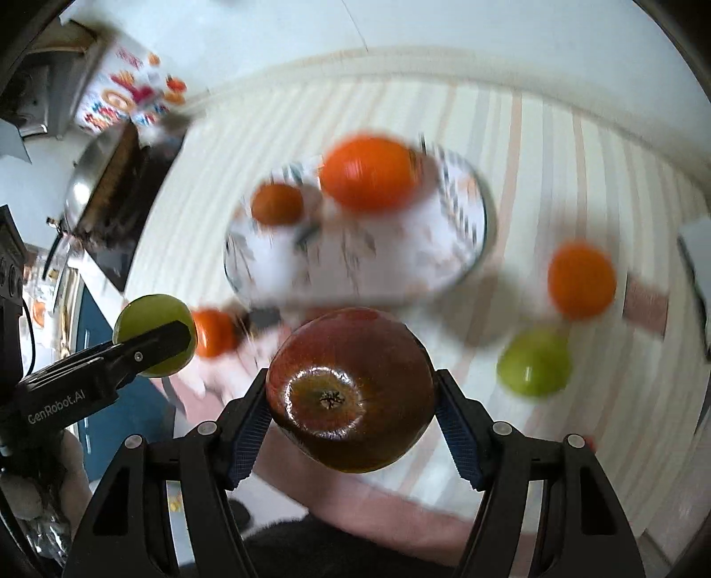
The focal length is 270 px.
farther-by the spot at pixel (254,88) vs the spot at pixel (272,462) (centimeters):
11.1
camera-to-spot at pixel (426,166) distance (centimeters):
24.1
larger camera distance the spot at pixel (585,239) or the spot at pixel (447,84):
spot at pixel (447,84)
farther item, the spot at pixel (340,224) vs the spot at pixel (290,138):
spot at pixel (290,138)
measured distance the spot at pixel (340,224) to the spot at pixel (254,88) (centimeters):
38.6
